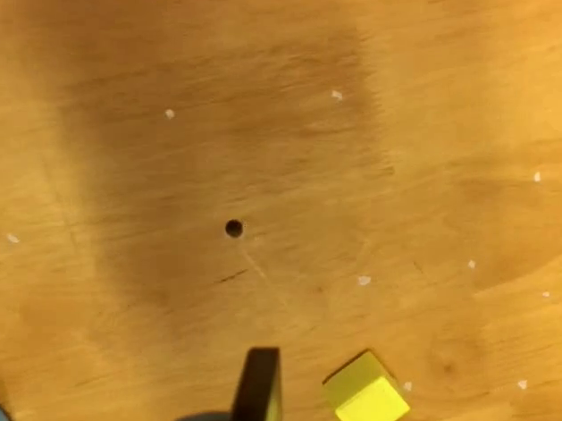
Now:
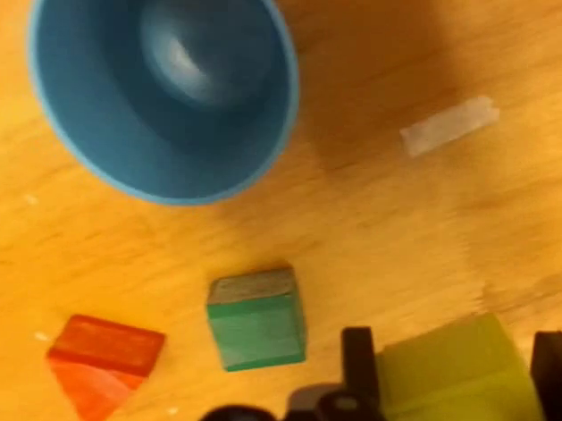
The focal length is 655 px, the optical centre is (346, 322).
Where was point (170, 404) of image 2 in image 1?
out of view
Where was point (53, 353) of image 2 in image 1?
out of view
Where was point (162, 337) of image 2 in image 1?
out of view
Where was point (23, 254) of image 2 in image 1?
out of view
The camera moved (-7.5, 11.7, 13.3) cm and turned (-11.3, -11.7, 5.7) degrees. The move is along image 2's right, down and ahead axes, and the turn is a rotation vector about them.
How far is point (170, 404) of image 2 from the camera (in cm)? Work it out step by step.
In image 1: out of view, so can't triangulate
Depth ≈ 35.2 cm
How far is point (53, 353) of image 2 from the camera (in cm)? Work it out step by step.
In image 1: out of view, so can't triangulate
Depth ≈ 30.9 cm
